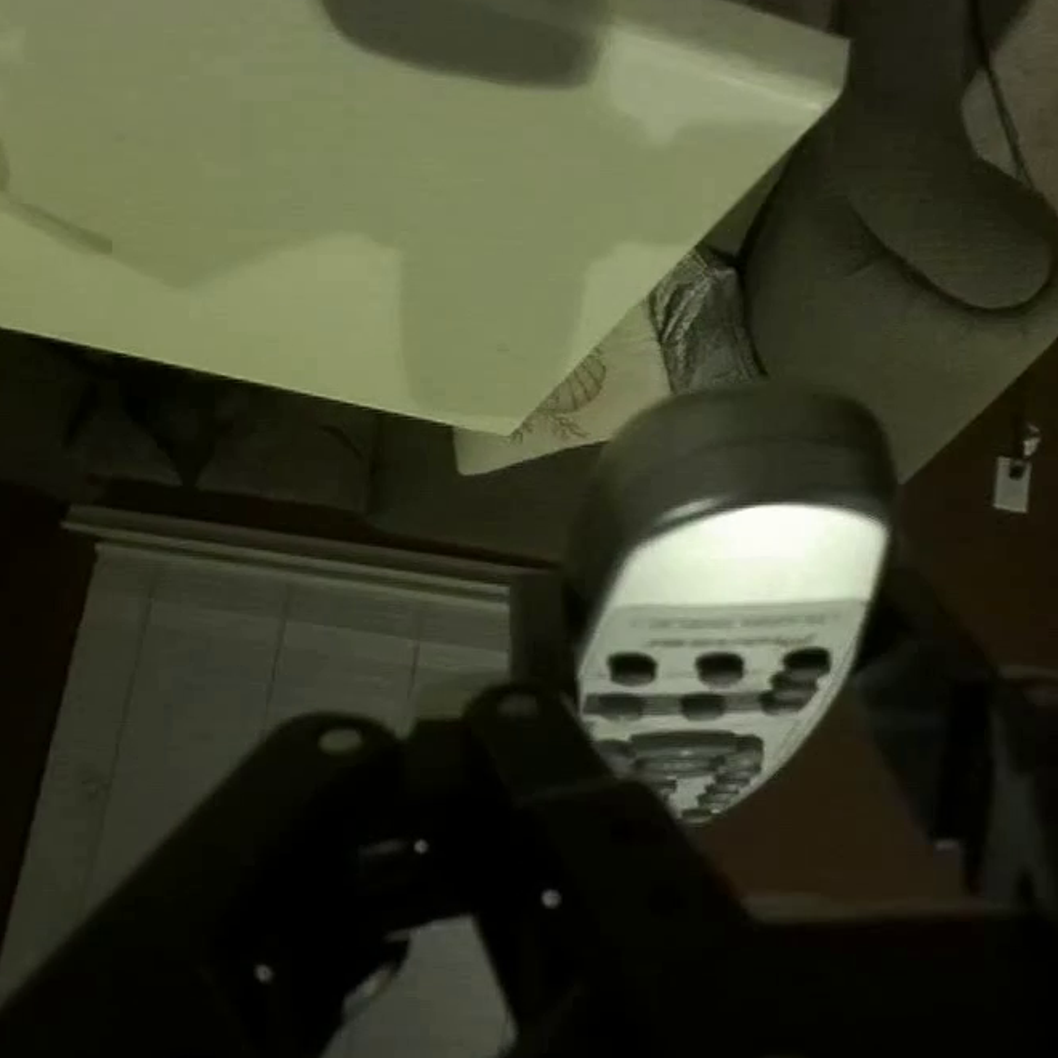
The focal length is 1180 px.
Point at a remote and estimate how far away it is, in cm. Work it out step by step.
Pixel: (738, 603)
Opposite edges: (571, 545), (861, 642)
Size in pixels = sqrt((861 - 571)^2 + (642 - 545)^2) = 306 px
Real size ≈ 3.9 cm
Depth = focal length * real size / size in pixels = 1180 * 3.9 / 306 = 15.0 cm
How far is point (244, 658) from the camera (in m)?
2.280
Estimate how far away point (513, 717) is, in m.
0.124
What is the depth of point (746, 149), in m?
0.262
